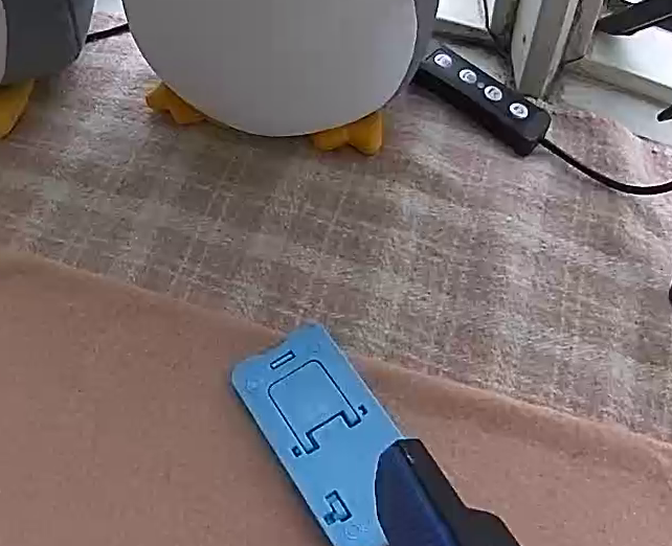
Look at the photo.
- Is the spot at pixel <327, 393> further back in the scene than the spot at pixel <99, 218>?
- No.
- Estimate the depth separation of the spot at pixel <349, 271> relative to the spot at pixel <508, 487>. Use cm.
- 3.8 centimeters.
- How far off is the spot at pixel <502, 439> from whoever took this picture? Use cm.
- 20.8 centimeters.
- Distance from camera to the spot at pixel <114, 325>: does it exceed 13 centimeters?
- Yes.
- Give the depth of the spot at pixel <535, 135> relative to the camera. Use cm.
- 26.4 centimeters.
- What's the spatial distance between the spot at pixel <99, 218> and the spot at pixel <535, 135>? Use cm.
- 18.4 centimeters.
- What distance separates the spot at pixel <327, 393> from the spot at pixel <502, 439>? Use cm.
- 6.2 centimeters.
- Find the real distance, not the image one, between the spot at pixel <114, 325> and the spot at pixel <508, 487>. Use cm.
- 14.7 centimeters.
